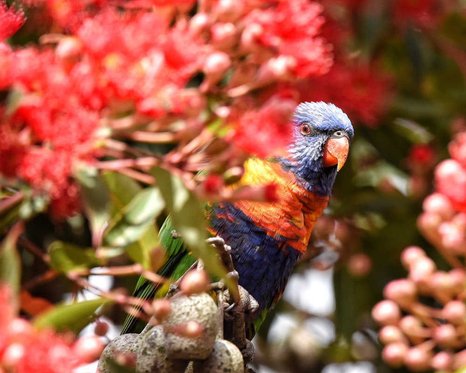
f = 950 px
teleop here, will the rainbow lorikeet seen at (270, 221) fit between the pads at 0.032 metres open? No.
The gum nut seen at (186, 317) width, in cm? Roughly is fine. 3 centimetres.
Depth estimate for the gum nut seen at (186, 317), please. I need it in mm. 469 millimetres.
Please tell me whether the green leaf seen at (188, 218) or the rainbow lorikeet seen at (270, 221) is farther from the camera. The rainbow lorikeet.
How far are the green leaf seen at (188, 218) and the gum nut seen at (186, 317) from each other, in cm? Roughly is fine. 5 centimetres.
